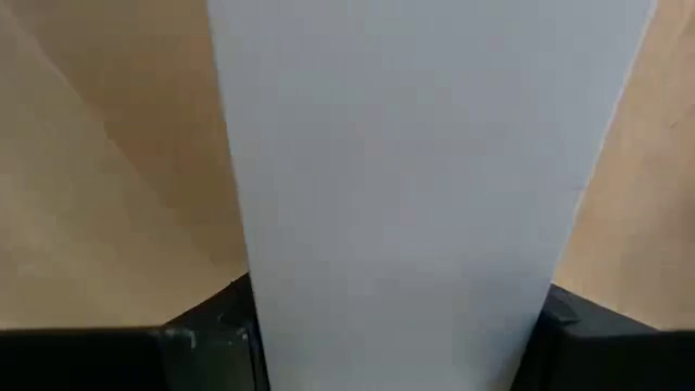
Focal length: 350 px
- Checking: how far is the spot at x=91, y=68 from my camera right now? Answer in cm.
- approximately 8.4 cm
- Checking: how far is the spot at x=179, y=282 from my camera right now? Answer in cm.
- approximately 11.6 cm
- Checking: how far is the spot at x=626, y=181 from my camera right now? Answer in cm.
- approximately 10.6 cm
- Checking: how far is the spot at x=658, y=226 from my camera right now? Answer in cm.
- approximately 11.4 cm
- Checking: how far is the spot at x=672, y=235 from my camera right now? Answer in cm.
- approximately 11.6 cm
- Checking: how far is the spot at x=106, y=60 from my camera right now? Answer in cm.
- approximately 8.3 cm
